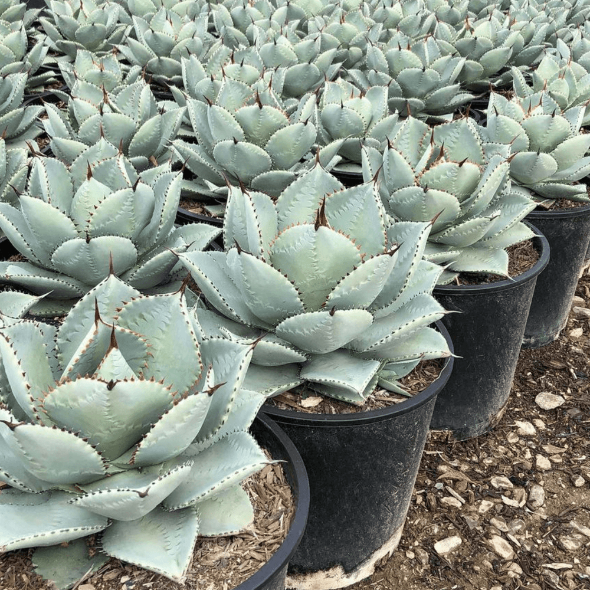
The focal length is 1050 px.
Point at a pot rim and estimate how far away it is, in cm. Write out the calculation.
Position in the image: (372, 412)
Edges: (273, 419), (448, 377)
Apparent size = √((448 - 273)² + (419 - 377)²) = 180 px
Actual size ≈ 23.4 cm
Depth = focal length · actual size / apparent size = 1050 · 23.4 / 180 = 136.5 cm
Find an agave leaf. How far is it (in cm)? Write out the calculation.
Position in the image: (108, 410)
Edges: (44, 409), (170, 410)
Apparent size = √((170 - 44)² + (410 - 409)²) = 126 px
Actual size ≈ 12.8 cm
Depth = focal length · actual size / apparent size = 1050 · 12.8 / 126 = 106.7 cm
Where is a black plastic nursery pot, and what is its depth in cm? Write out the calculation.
Position in the image: (483, 347)
Edges: (456, 439), (529, 223)
Apparent size = √((529 - 456)² + (439 - 223)²) = 228 px
Actual size ≈ 39.0 cm
Depth = focal length · actual size / apparent size = 1050 · 39.0 / 228 = 179.6 cm
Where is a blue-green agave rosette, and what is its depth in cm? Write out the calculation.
Position in the image: (325, 284)
Edges: (226, 223), (445, 355)
Apparent size = √((445 - 226)² + (355 - 223)²) = 256 px
Actual size ≈ 32.6 cm
Depth = focal length · actual size / apparent size = 1050 · 32.6 / 256 = 133.7 cm
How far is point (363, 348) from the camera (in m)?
1.349
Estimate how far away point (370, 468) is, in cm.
143.7
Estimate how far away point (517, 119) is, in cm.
187.5
